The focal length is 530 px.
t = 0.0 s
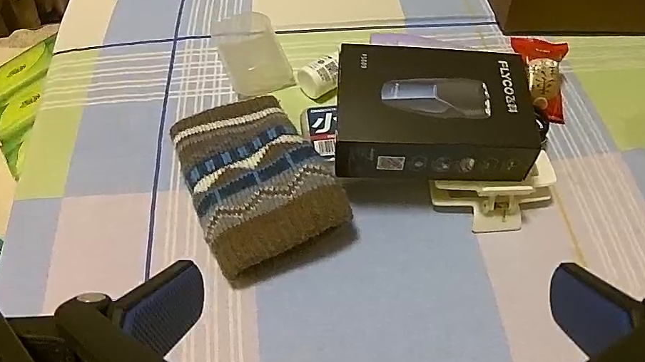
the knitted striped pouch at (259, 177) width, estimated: 87 mm
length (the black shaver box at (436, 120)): 127 mm
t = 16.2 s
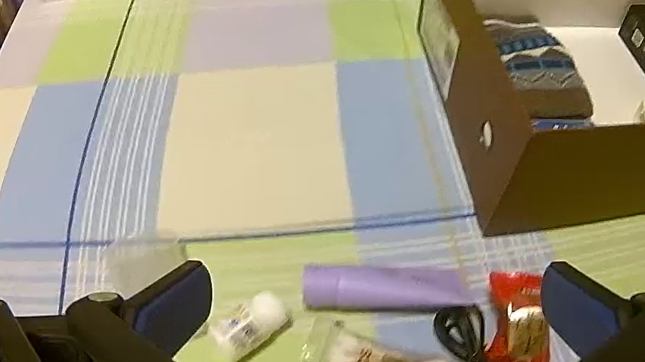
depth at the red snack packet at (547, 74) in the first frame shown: 426 mm
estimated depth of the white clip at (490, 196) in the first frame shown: 343 mm
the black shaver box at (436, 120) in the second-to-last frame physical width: 88 mm
